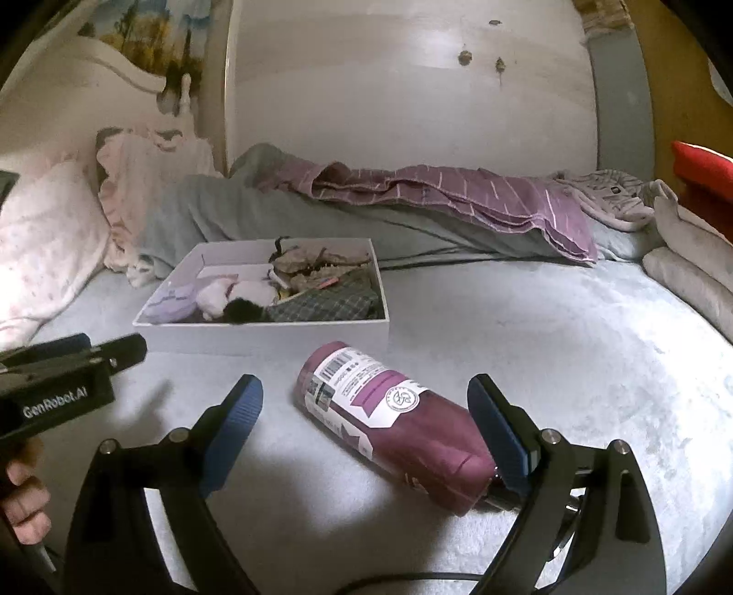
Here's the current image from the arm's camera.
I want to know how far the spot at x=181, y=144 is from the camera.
30.0 in
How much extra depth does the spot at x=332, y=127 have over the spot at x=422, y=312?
28.9 in
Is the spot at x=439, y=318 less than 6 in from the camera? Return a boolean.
False
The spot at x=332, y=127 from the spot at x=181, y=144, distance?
25.1 in
